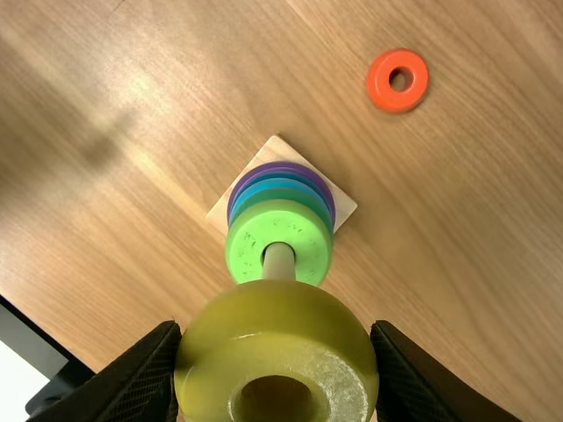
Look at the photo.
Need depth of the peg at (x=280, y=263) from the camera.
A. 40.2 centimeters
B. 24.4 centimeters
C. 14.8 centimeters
C

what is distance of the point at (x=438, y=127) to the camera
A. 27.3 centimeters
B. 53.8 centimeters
A

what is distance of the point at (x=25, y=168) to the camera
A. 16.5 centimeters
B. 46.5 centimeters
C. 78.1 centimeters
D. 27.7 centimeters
D

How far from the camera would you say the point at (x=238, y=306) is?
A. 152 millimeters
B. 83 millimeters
B

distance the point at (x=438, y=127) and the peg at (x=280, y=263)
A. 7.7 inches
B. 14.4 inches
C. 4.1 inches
A

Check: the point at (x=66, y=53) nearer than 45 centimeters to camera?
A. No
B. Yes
B

